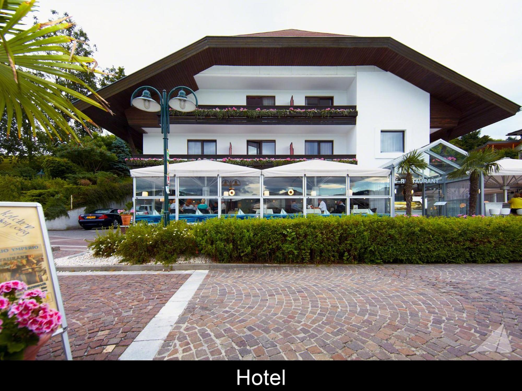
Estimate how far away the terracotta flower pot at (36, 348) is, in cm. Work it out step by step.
Edge pixels: (46, 333), (27, 360)
True span ≈ 23.9 cm
Span in the image = √((46 − 27)² + (360 − 333)²) = 33 px
Focal length ≈ 210 px
Distance from the camera = focal length × true span / span in the image = 210 × 23.9 / 33 = 152.1 cm
